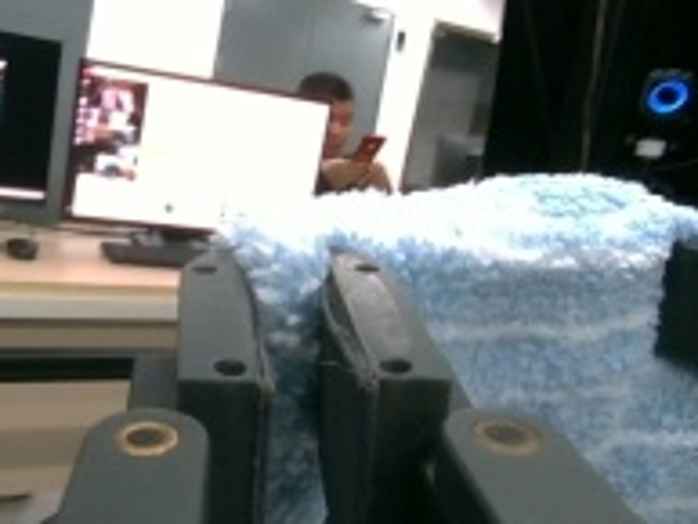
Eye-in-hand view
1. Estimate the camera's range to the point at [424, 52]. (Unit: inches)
189.4
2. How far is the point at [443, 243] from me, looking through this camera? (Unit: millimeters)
139
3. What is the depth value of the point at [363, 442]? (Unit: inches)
3.2
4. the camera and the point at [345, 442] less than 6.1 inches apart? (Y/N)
Y
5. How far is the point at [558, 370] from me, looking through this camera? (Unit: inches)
6.4
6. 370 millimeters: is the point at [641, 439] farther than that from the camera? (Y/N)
N
